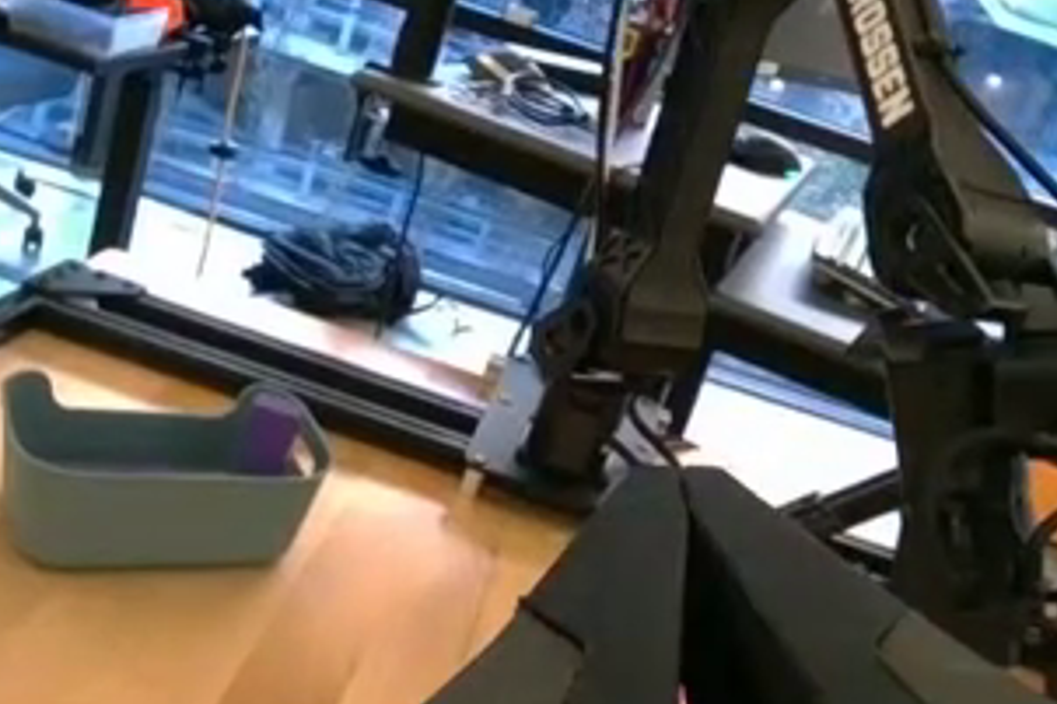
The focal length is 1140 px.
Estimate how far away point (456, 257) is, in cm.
341.1
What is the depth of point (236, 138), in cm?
349.1
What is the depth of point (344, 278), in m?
3.066
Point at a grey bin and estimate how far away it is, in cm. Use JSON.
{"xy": [127, 492], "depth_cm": 52.4}
